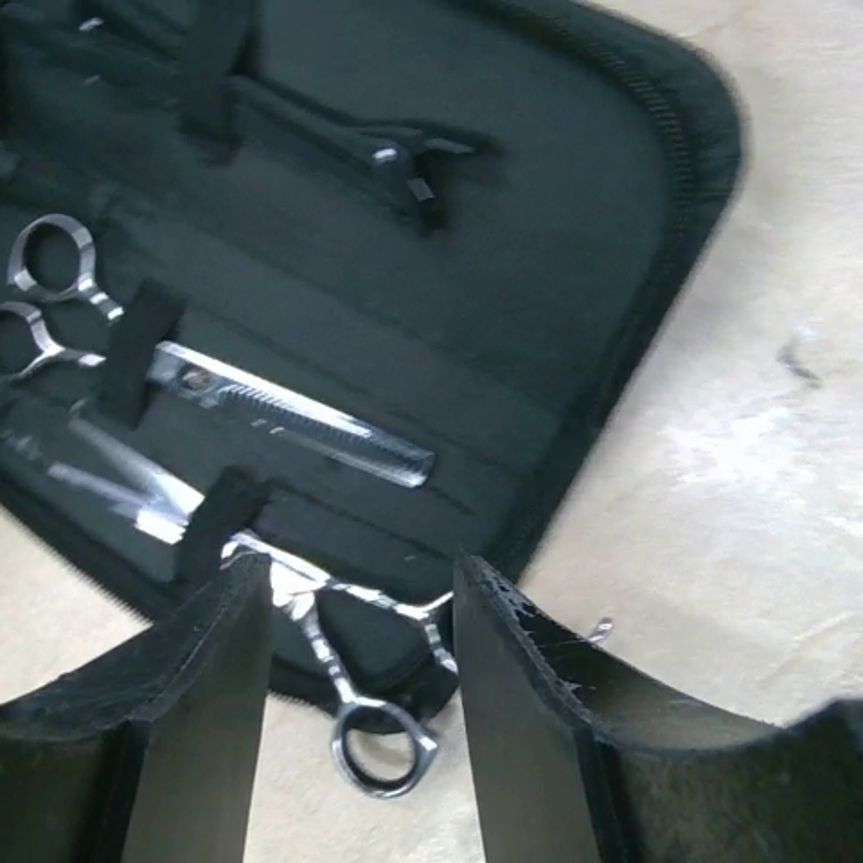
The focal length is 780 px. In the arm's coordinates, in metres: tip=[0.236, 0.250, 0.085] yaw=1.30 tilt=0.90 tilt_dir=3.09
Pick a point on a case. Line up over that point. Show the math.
Case: at (398, 189)
Where the gripper would land: (431, 550)
Error right in the picture ≈ -0.006 m
Error up in the picture ≈ 0.096 m
Picture right, in the arm's axes = (cos(yaw), sin(yaw)) = (cos(1.30), sin(1.30)) = (0.267, 0.964)
Picture up, in the arm's axes = (-sin(yaw), cos(yaw)) = (-0.964, 0.267)
Move = error right × picture right + error up × picture up = -0.006 × (0.267, 0.964) + 0.096 × (-0.964, 0.267) = (-0.094, 0.020) m
Target = tip + move = (0.236, 0.250) + (-0.094, 0.020) = (0.142, 0.270) m
Length of the move = √((-0.094)² + 0.020²) = 0.096 m
Lined up before moving (within 0.02 m)? 0.096 ≥ 0.02, so no
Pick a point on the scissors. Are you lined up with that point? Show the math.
Scissors: at (207, 382)
Where the gripper would land: (431, 550)
Error right in the picture ≈ -0.064 m
Error up in the picture ≈ 0.048 m
Picture right, in the arm's axes = (cos(yaw), sin(yaw)) = (cos(1.30), sin(1.30)) = (0.267, 0.964)
Picture up, in the arm's axes = (-sin(yaw), cos(yaw)) = (-0.964, 0.267)
Move = error right × picture right + error up × picture up = -0.064 × (0.267, 0.964) + 0.048 × (-0.964, 0.267) = (-0.063, -0.049) m
Target = tip + move = (0.236, 0.250) + (-0.063, -0.049) = (0.173, 0.201) m
Length of the move = √((-0.063)² + (-0.049)²) = 0.080 m
Lined up (within 0.02 m)? 0.080 ≥ 0.02, so no
